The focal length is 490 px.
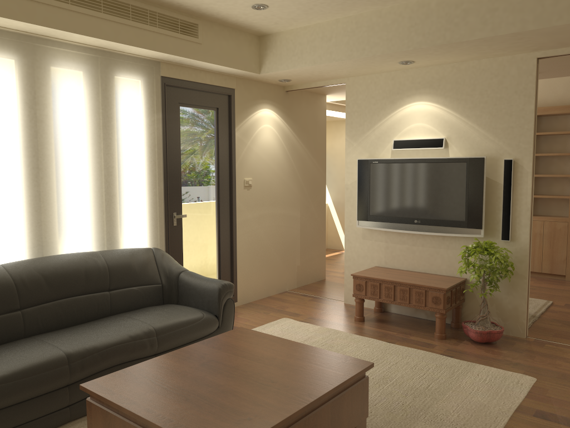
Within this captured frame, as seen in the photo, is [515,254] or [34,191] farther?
[515,254]

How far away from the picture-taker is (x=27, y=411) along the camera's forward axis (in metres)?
2.86

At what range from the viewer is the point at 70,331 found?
3398 mm

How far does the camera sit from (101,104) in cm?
423

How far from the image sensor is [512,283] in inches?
182

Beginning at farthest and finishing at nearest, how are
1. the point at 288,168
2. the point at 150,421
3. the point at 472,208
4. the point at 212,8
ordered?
the point at 288,168, the point at 472,208, the point at 212,8, the point at 150,421

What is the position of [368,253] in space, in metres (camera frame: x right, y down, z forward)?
(0.94, 0.44, 5.57)

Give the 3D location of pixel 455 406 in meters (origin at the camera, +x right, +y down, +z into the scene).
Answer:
(1.13, 1.28, 3.28)

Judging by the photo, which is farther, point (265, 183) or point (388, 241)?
point (265, 183)

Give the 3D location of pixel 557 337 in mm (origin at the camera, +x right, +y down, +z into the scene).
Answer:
(2545, 1157, 4610)

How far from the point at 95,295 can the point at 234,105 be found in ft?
8.71

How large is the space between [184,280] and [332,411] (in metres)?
2.15

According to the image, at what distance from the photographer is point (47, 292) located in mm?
3527

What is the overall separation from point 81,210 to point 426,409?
3.08 m

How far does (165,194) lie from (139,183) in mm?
317

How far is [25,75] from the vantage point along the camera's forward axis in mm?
3737

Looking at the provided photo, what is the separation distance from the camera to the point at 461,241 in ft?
16.1

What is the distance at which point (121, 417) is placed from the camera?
234 centimetres

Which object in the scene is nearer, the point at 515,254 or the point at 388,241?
the point at 515,254

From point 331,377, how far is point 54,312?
213 cm

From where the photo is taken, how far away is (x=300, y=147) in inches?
256

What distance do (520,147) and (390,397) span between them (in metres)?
2.59

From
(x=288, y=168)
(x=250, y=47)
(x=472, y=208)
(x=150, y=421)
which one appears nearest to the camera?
(x=150, y=421)
